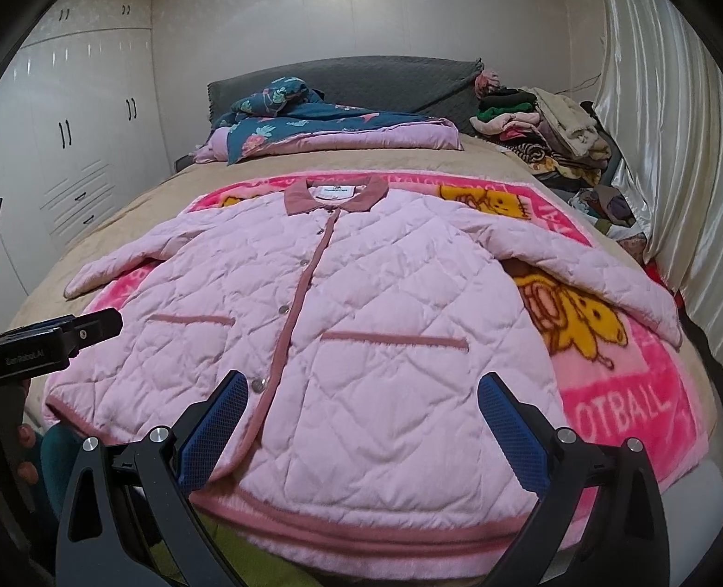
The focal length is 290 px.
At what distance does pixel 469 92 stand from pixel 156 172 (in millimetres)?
2935

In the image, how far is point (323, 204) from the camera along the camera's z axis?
563mm

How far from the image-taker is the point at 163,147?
2.135 meters

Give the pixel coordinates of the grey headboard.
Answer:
(346, 80)

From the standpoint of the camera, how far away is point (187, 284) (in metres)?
0.366

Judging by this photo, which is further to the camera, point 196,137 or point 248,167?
point 196,137

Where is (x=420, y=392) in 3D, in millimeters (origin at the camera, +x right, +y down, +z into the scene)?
(50, 83, 225)

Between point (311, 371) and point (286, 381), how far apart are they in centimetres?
2.5

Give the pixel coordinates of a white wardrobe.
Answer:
(72,144)

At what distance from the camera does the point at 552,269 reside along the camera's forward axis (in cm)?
34.8

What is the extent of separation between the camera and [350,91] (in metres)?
1.715

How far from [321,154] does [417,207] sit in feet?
2.884

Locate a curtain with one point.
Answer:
(661, 131)

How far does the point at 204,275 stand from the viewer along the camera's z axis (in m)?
0.380

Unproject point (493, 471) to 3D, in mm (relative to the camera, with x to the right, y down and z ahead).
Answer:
(100, 135, 167)

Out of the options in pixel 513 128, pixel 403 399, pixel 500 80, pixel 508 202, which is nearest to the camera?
pixel 403 399

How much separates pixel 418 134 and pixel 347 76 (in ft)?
3.344

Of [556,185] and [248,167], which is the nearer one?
[248,167]

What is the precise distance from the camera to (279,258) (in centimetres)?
40.6

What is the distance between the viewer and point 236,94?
1.707m
